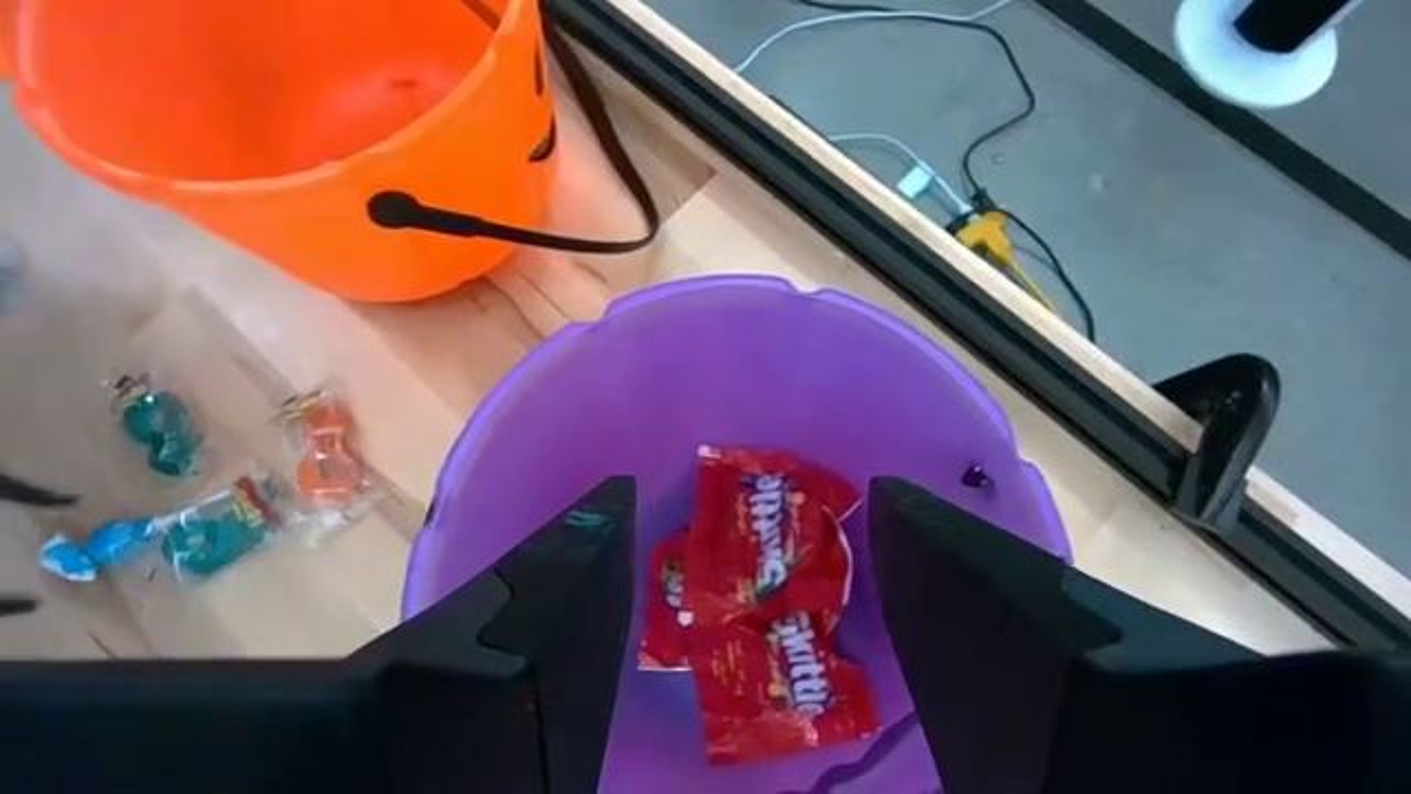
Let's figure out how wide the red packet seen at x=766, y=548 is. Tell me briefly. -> Approximately 6.1 centimetres.
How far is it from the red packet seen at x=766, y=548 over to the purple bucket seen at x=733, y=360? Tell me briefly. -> Straight line: 7.8 centimetres.
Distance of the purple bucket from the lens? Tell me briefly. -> Its depth is about 24.1 centimetres.
